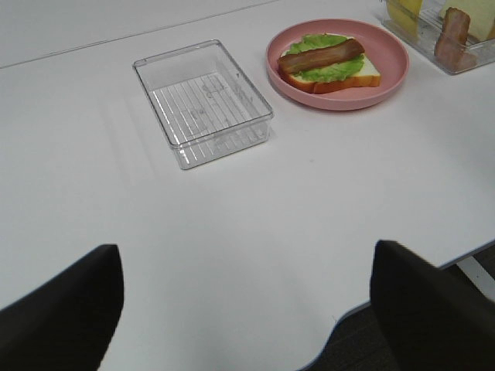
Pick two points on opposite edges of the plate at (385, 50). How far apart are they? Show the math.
True size ≈ 20.3 cm
Edge pixels: (266, 64), (408, 64)
Size in the image = 408 − 266 = 142 px
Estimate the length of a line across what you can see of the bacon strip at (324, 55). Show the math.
True size ≈ 12.6 cm
Edge pixels: (279, 67), (361, 46)
Size in the image = √((361 − 279)² + (67 − 46)²) = 85 px
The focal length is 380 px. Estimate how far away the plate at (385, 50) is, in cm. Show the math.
Distance from the camera = focal length × true size ÷ size in the image = 380 × 20.3 ÷ 142 = 54.3 cm
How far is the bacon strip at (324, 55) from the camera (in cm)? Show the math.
Distance from the camera = focal length × true size ÷ size in the image = 380 × 12.6 ÷ 85 = 56.3 cm
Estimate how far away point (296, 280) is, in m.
0.376
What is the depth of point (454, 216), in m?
0.420
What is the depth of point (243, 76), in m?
0.517
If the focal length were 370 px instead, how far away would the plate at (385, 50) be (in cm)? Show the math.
Distance from the camera = focal length × true size ÷ size in the image = 370 × 20.3 ÷ 142 = 52.9 cm
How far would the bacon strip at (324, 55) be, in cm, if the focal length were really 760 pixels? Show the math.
Distance from the camera = focal length × true size ÷ size in the image = 760 × 12.6 ÷ 85 = 112.7 cm
